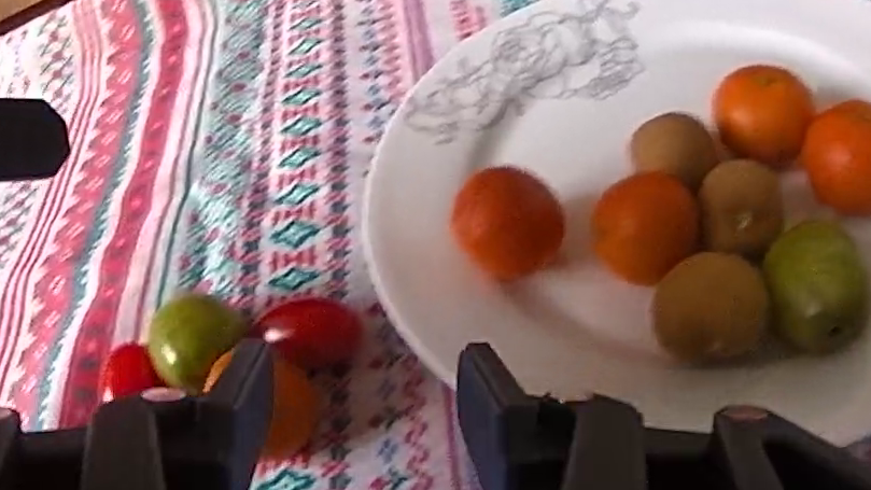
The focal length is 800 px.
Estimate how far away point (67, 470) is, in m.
0.085
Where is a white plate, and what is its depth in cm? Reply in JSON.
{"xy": [551, 92], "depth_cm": 27.6}
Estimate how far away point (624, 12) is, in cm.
28.8
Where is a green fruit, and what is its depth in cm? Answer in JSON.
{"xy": [814, 271], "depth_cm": 16.3}
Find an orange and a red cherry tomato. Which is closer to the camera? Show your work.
Orange: pixel (647, 218), depth ≈ 19.3 cm
Red cherry tomato: pixel (318, 334), depth ≈ 21.4 cm
Comparison: 19.3 < 21.4
Answer: orange
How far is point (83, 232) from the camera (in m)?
0.301
